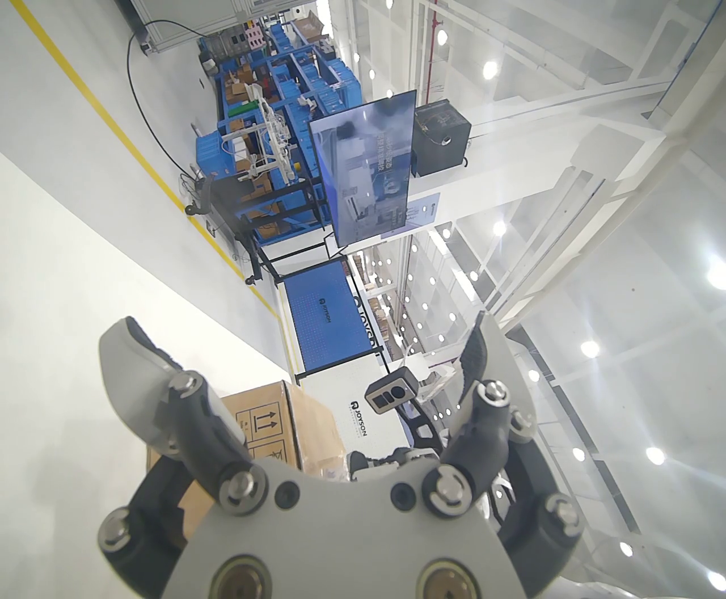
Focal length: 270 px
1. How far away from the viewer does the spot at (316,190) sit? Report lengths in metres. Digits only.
2.53
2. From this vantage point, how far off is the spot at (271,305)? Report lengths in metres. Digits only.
3.51
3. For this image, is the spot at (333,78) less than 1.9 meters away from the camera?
Nope.
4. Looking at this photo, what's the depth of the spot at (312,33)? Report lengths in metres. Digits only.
4.15
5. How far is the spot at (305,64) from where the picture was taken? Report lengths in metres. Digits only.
4.01
